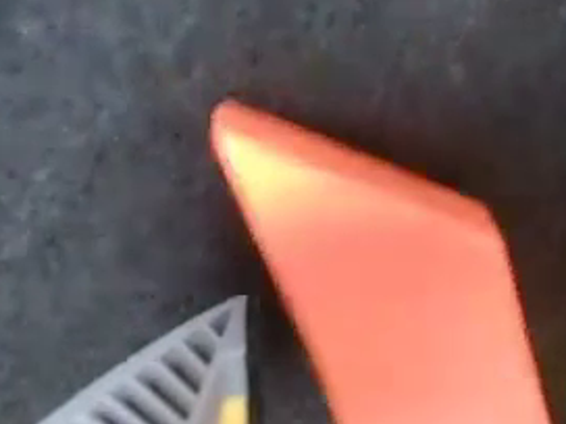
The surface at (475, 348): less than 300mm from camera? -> Yep.
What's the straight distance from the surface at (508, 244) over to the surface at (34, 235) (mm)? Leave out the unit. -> 57
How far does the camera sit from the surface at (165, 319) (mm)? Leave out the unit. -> 120
